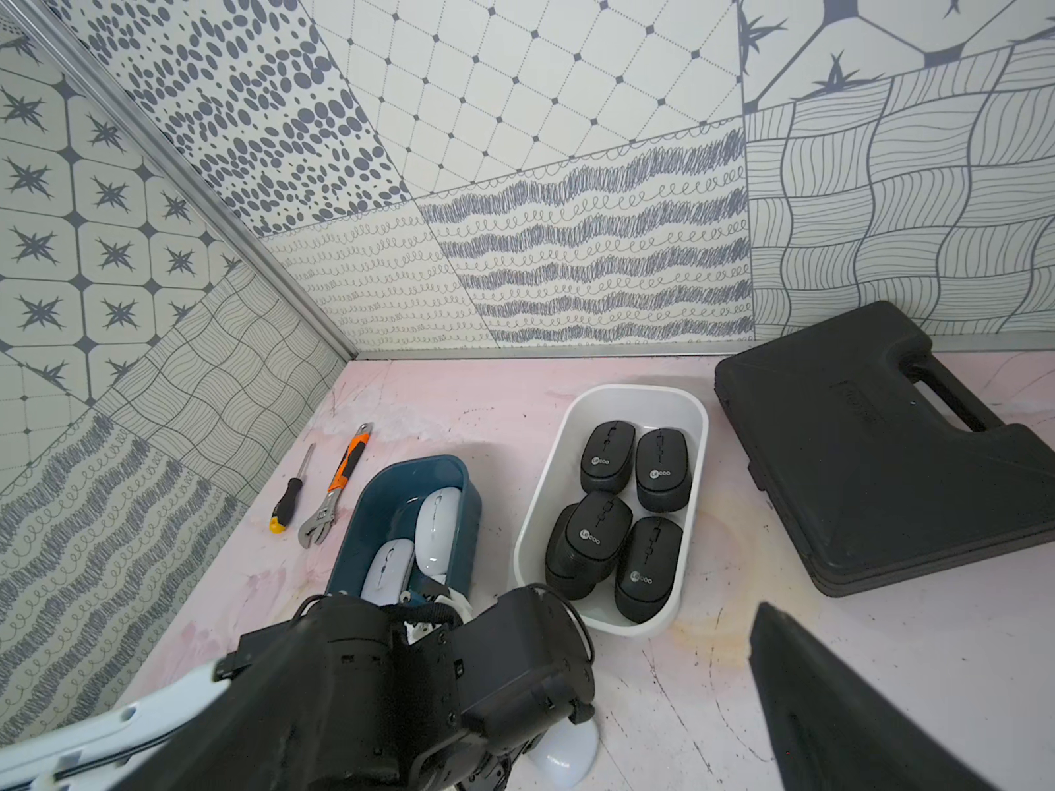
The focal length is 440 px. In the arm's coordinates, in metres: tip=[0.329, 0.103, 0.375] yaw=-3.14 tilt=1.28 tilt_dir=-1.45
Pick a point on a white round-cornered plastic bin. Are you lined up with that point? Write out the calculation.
White round-cornered plastic bin: at (635, 393)
Spot straight below the gripper: below the picture
Error right in the picture: about 0.012 m
Error up in the picture: about 0.335 m
Picture right, in the arm's axes = (cos(yaw), sin(yaw)) = (cos(-3.14), sin(-3.14)) = (-1.000, -0.002)
Picture up, in the arm's axes = (-sin(yaw), cos(yaw)) = (0.002, -1.000)
Move = error right * picture right + error up * picture up = 0.012 * (-1.000, -0.002) + 0.335 * (0.002, -1.000) = (-0.011, -0.335) m
Target = tip + move = (0.329, 0.103) + (-0.011, -0.335) = (0.318, -0.232) m
Distance to move = sqrt((-0.011)^2 + (-0.335)^2) = 0.335 m
Lined up (within 0.02 m)? 0.335 >= 0.02, so no
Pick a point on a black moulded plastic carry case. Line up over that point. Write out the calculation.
Black moulded plastic carry case: at (883, 445)
Spot straight below the gripper: below the picture
Error right in the picture: about 0.204 m
Error up in the picture: about 0.205 m
Picture right, in the arm's axes = (cos(yaw), sin(yaw)) = (cos(-3.14), sin(-3.14)) = (-1.000, -0.002)
Picture up, in the arm's axes = (-sin(yaw), cos(yaw)) = (0.002, -1.000)
Move = error right * picture right + error up * picture up = 0.204 * (-1.000, -0.002) + 0.205 * (0.002, -1.000) = (-0.204, -0.205) m
Target = tip + move = (0.329, 0.103) + (-0.204, -0.205) = (0.125, -0.102) m
Distance to move = sqrt((-0.204)^2 + (-0.205)^2) = 0.289 m
Lined up to begin with (within 0.02 m)? 0.289 >= 0.02, so no
